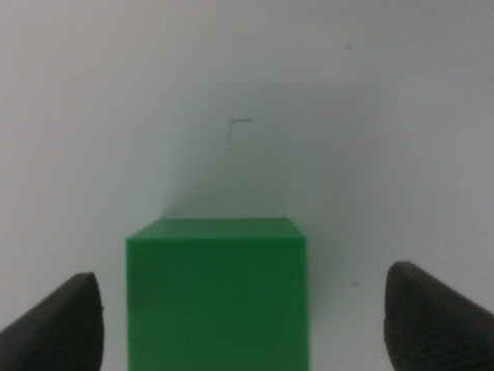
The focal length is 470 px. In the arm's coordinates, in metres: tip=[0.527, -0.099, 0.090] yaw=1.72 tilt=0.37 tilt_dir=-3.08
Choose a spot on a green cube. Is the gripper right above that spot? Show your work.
Green cube: pixel (215, 291)
Spot straight below the gripper: (244, 291)
Gap right in the image ≈ -0.008 m
Gap up in the image ≈ 0.000 m
Image right, in the arm's axes = (cos(yaw), sin(yaw)) = (cos(1.72), sin(1.72)) = (-0.149, 0.989)
Image up, in the arm's axes = (-sin(yaw), cos(yaw)) = (-0.989, -0.149)
Move = gap right × image right + gap up × image up = -0.008 × (-0.149, 0.989) + 0.000 × (-0.989, -0.149) = (0.001, -0.008) m
Goal = tip + move = (0.527, -0.099) + (0.001, -0.008) = (0.528, -0.107) m
Distance to move = √(0.001² + (-0.008)²) = 0.008 m
Lined up (within 0.02 m)? 0.008 < 0.02, so yes
